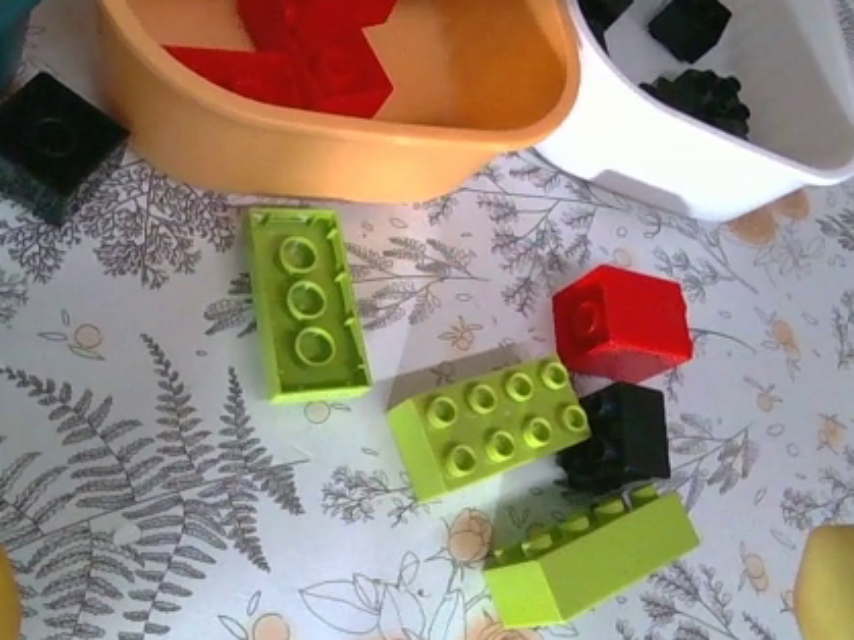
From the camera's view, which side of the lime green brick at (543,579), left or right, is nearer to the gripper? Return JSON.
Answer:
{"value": "left"}
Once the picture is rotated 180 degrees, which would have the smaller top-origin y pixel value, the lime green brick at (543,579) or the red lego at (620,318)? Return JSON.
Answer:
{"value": "the lime green brick"}
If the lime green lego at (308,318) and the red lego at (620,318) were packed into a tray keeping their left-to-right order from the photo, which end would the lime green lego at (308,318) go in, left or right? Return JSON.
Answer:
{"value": "left"}
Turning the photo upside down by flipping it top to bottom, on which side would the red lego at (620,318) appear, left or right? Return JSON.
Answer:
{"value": "right"}
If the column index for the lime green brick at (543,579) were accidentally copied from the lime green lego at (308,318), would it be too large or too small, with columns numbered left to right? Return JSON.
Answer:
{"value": "too small"}
